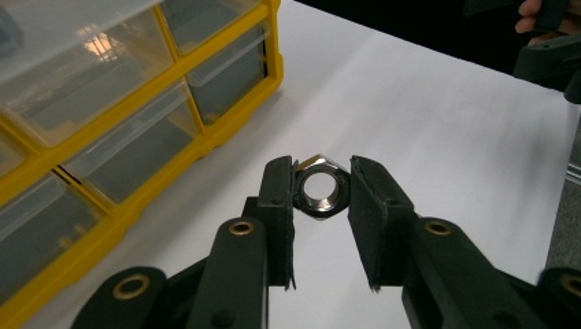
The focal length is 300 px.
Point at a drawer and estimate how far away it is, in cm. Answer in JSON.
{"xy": [124, 158], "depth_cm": 25.6}
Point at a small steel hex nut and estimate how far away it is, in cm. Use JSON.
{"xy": [319, 209], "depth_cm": 9.5}
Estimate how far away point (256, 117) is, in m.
0.375
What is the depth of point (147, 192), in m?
0.287
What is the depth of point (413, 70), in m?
0.425
